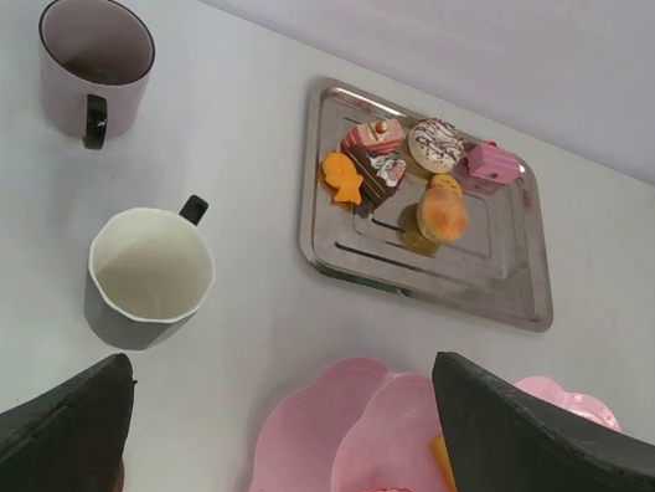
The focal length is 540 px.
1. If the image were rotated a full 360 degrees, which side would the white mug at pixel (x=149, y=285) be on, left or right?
left
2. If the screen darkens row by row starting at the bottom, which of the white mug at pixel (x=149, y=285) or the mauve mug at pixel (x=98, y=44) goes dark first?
the white mug
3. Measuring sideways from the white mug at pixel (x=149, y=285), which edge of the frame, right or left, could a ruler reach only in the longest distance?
right
